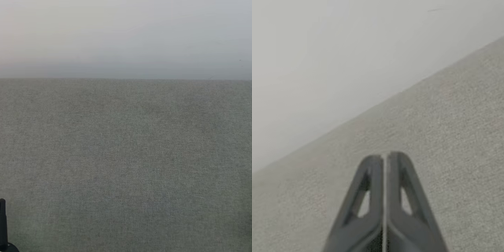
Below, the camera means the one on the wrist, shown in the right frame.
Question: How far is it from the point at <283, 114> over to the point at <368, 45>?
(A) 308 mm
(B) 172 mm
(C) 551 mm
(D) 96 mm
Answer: (B) 172 mm

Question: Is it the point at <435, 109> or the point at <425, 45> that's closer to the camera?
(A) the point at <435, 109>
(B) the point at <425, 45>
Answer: (A) the point at <435, 109>

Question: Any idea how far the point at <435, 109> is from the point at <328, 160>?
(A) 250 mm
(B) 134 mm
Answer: (B) 134 mm

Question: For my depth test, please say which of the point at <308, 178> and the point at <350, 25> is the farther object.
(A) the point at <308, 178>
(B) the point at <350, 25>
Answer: (B) the point at <350, 25>

